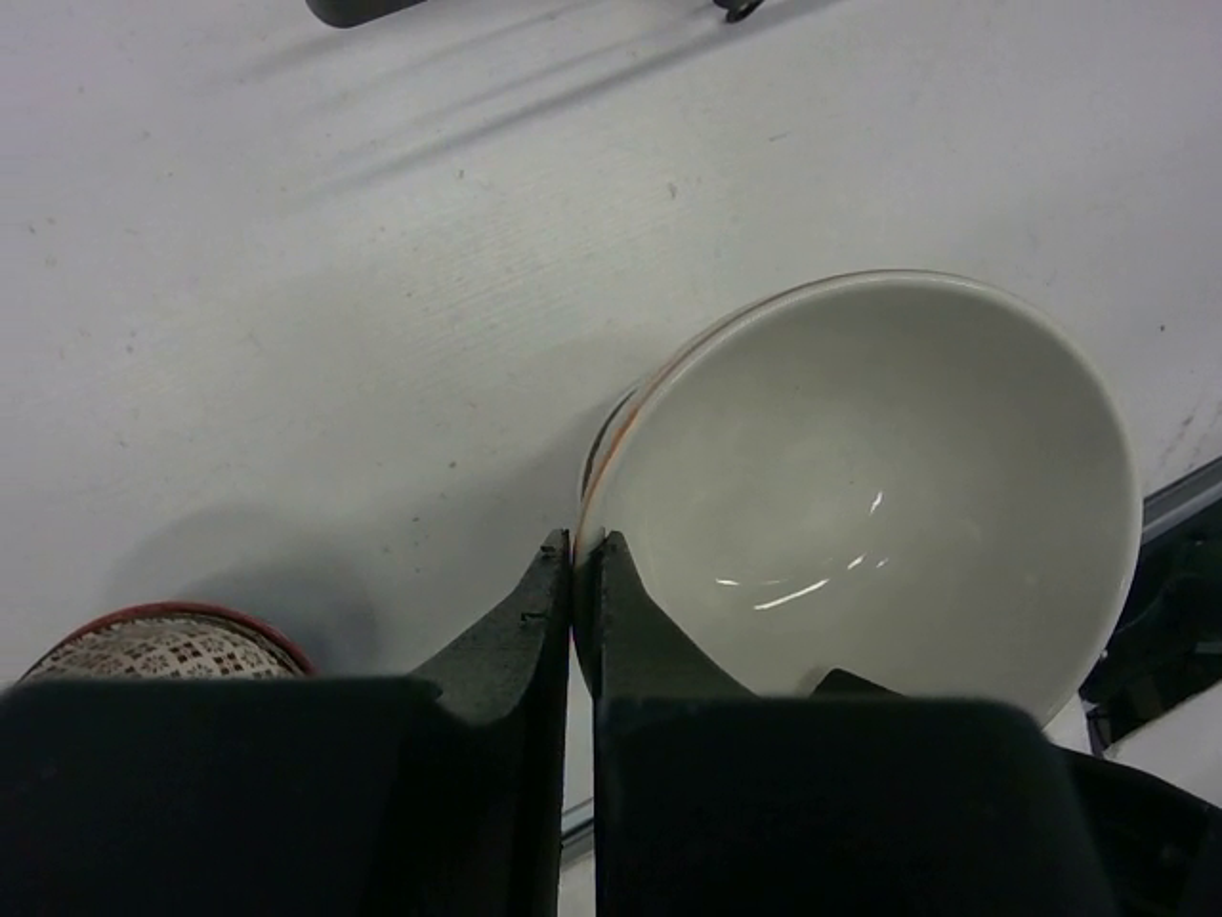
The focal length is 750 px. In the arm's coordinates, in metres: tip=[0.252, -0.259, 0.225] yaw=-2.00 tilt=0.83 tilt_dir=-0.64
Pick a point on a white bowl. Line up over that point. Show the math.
White bowl: pixel (875, 482)
Spot straight below the gripper: (501, 499)
Gap right in the image: about 0.075 m
Gap up in the image: about 0.019 m
Image right, in the arm's axes = (cos(yaw), sin(yaw)) = (cos(-2.00), sin(-2.00)) = (-0.416, -0.909)
Image up, in the arm's axes = (-sin(yaw), cos(yaw)) = (0.909, -0.416)
Move = gap right * image right + gap up * image up = 0.075 * (-0.416, -0.909) + 0.019 * (0.909, -0.416) = (-0.014, -0.076) m
New position = tip + move = (0.252, -0.259) + (-0.014, -0.076) = (0.238, -0.335) m
Length of the move = sqrt((-0.014)^2 + (-0.076)^2) = 0.077 m
Already lined up (within 0.02 m)? 0.077 >= 0.02, so no
